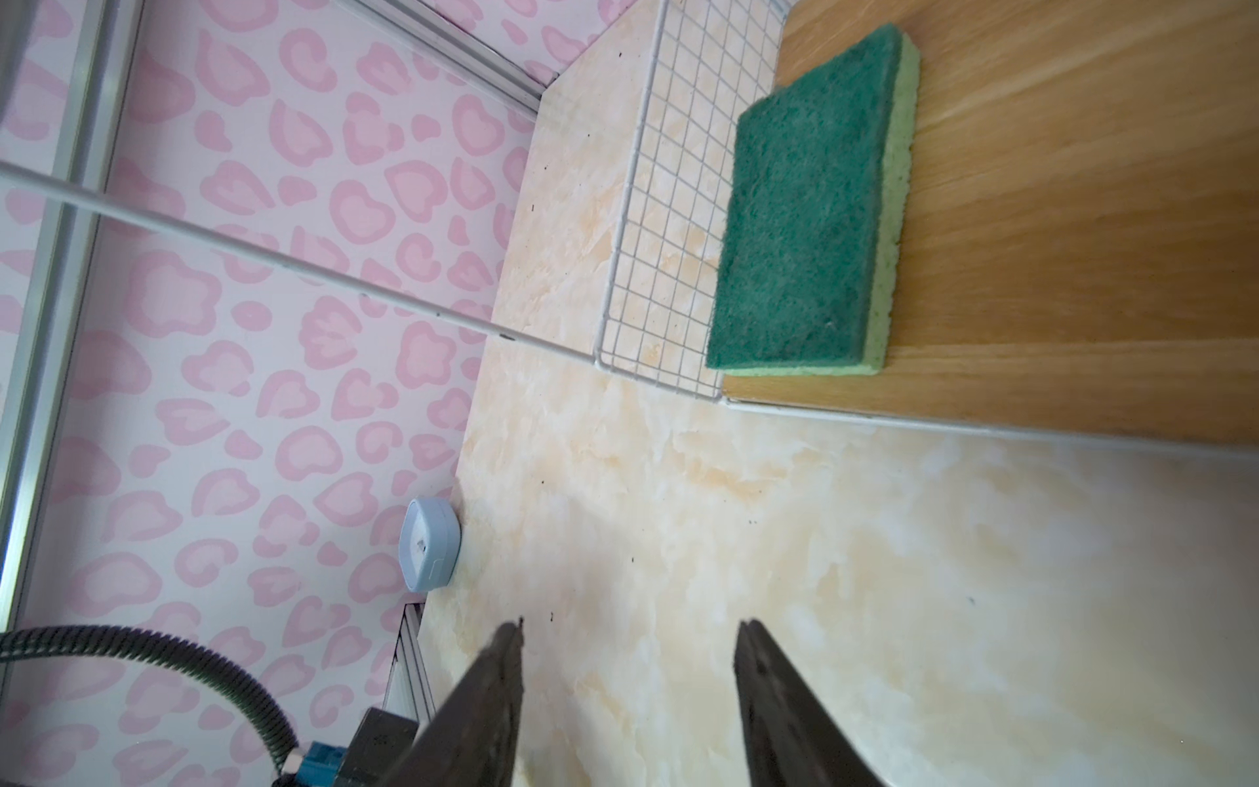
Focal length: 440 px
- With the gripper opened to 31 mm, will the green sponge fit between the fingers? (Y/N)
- N
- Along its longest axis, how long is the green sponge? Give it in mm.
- 117 mm
